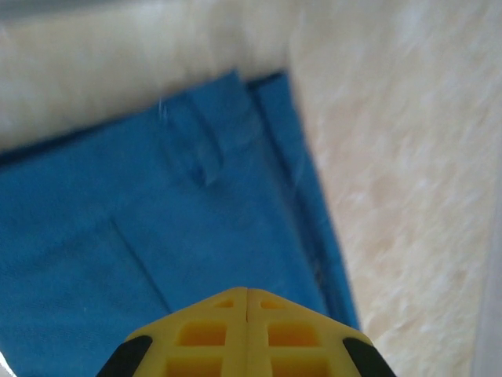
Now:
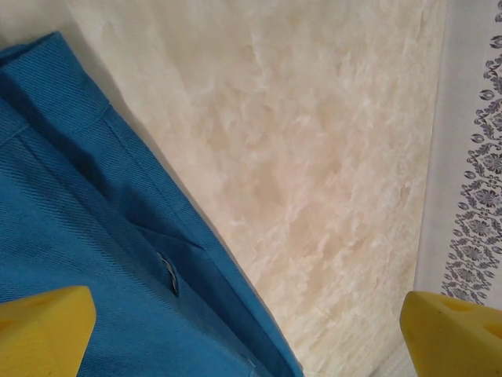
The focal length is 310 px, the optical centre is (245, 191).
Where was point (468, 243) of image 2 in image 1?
out of view
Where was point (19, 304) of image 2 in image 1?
on the gripper
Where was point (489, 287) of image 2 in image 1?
out of view
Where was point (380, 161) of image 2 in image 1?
[434, 240]
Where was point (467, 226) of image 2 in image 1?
out of view
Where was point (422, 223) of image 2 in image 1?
[480, 310]
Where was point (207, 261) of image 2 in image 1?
hidden
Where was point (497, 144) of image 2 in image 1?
out of view
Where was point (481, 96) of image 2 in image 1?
out of view
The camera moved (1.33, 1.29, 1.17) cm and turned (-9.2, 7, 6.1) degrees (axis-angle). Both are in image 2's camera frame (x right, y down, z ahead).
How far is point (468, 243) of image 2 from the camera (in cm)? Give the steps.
Match in image 1: out of view, so can't triangulate
Depth ≈ 49.7 cm
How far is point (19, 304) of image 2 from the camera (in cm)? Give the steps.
Match in image 1: it moves with the camera, so can't triangulate
Depth ≈ 7.9 cm
